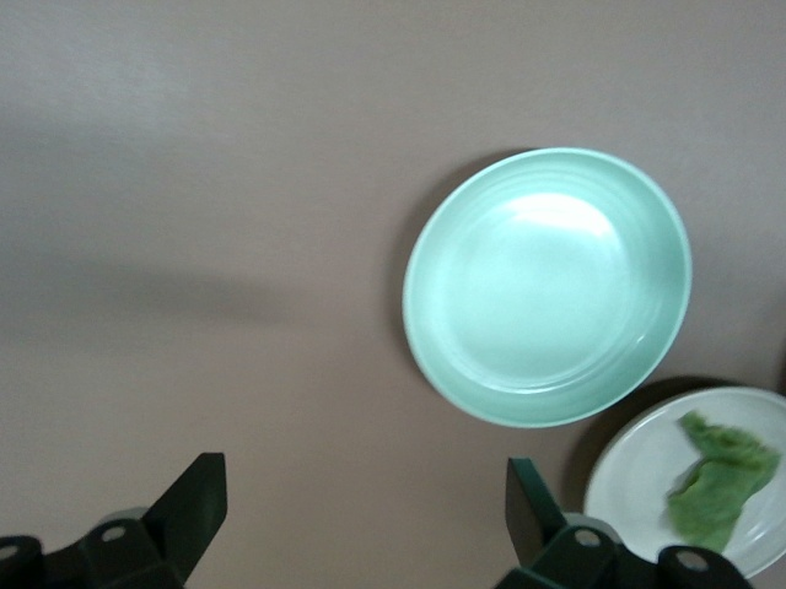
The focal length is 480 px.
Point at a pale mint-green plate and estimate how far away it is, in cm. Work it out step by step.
Pixel: (547, 282)
Endpoints: (404, 287), (689, 287)
Span in pixels = 689 - 404 = 285 px
Real span: about 19.4 cm
Depth = focal length * real span / span in pixels = 480 * 19.4 / 285 = 32.7 cm
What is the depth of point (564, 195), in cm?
32.1
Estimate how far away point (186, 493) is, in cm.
12.7
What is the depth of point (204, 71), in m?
0.30
